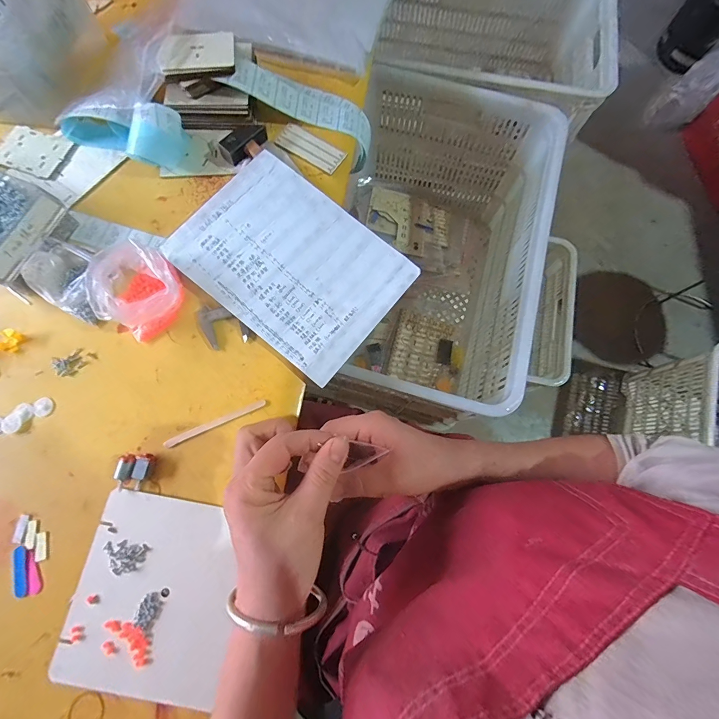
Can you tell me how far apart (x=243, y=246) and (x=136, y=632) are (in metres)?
0.44

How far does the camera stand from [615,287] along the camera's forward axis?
1232mm

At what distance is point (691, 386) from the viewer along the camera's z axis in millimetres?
949

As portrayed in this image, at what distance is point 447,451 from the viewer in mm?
312

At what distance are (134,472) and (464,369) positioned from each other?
25.94 inches

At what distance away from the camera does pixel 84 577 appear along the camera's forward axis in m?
0.36

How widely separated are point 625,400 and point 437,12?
1.31m

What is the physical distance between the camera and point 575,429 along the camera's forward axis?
3.805ft

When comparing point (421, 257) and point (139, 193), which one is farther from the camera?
point (421, 257)

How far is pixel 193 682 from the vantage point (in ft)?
1.11

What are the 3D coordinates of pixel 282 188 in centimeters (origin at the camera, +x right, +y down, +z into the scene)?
(-10.6, -23.3, 47.5)

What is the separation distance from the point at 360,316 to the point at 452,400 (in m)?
0.19

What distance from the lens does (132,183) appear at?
0.50 m

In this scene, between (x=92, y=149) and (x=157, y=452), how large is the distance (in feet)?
1.50

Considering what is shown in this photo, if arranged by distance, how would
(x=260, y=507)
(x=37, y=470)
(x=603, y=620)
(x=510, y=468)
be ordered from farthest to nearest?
(x=37, y=470)
(x=510, y=468)
(x=260, y=507)
(x=603, y=620)

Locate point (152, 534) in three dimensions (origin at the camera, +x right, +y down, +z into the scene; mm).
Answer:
(-222, 188, 374)

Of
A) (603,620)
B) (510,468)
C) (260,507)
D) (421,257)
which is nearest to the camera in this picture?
(603,620)

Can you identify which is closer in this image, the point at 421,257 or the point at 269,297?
the point at 269,297

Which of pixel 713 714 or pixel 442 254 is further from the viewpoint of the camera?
pixel 442 254

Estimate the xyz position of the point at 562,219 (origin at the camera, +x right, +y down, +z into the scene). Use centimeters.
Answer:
(88.7, -61.0, 152.0)

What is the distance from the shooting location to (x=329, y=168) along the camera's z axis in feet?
1.67

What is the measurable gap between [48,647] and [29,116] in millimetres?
684

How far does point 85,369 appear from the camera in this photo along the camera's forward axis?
0.42 metres
